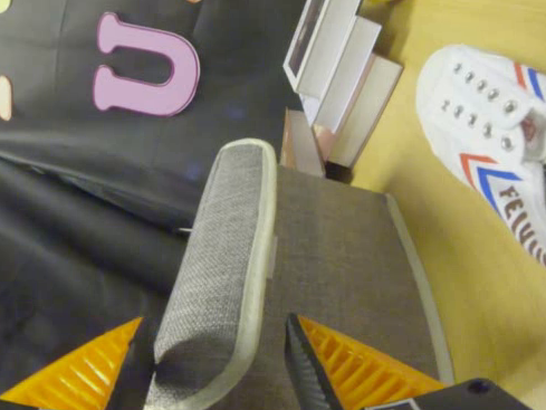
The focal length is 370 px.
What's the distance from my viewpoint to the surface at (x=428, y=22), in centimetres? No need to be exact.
I'd estimate 37 cm.
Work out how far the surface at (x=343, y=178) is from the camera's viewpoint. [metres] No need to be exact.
Looks like 0.55 m.
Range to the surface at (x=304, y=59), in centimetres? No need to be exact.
Looks like 47 cm.
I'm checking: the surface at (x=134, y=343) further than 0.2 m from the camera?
no
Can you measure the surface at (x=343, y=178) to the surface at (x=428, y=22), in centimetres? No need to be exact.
It's about 29 cm.
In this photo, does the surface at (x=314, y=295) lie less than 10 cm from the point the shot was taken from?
no
